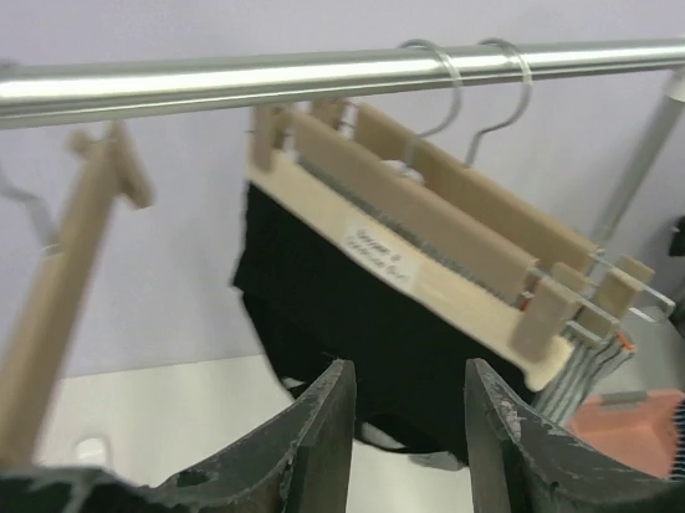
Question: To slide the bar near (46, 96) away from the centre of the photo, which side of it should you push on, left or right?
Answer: right

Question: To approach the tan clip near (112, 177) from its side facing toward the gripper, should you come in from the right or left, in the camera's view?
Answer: right

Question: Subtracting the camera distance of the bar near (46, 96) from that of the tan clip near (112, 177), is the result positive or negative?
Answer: positive

